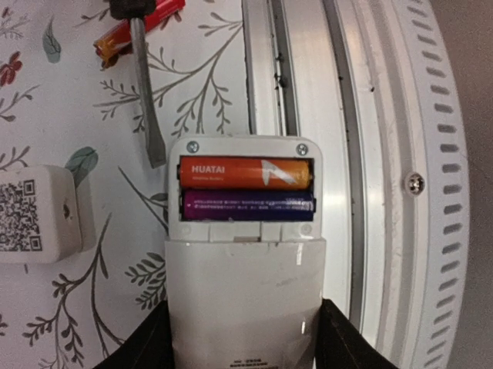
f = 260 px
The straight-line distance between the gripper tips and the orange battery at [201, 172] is 57mm.
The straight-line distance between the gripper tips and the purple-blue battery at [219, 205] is 46mm.
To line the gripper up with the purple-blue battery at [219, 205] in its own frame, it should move 8mm left and 44mm up.
